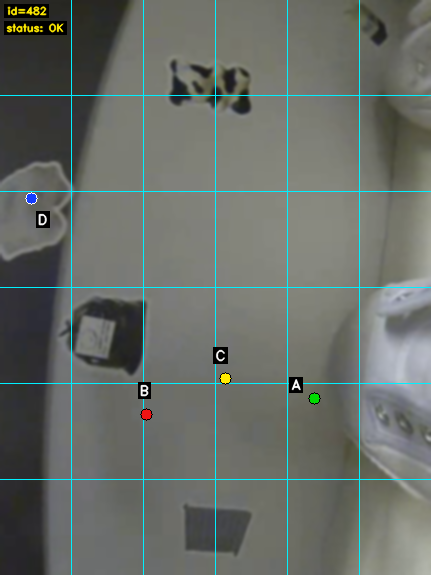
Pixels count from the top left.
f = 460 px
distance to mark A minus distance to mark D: 6 centimeters
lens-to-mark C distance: 23 centimeters
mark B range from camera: 21 centimeters
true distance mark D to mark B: 13 centimeters
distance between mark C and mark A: 7 centimeters
